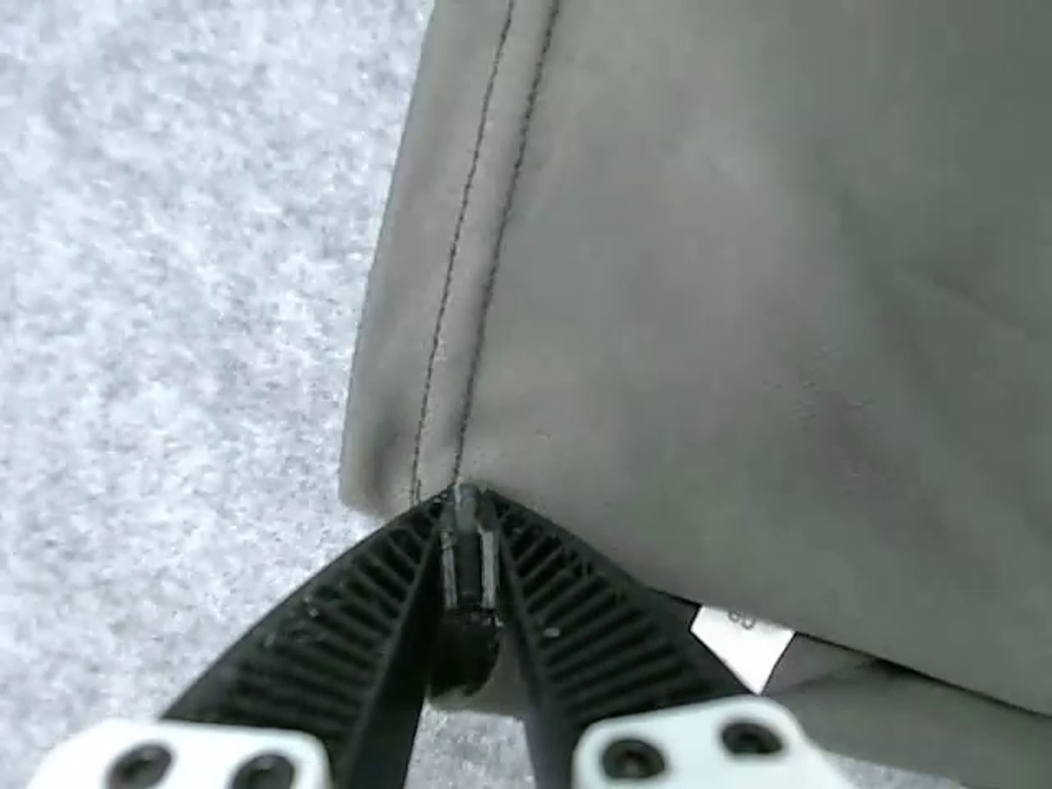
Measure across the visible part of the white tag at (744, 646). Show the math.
True size ≈ 1.6 cm
Edges: (696, 619), (776, 664)
Apparent size = √((776 - 696)² + (664 - 619)²) = 92 px
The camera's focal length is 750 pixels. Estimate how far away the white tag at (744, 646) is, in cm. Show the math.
Depth = focal length · true size / apparent size = 750 · 1.6 / 92 = 13.0 cm
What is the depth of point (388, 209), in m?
0.12
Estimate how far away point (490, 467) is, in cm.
12.2
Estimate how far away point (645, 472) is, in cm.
12.2
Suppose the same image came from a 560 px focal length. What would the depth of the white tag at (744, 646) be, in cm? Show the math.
Depth = focal length · true size / apparent size = 560 · 1.6 / 92 = 9.7 cm
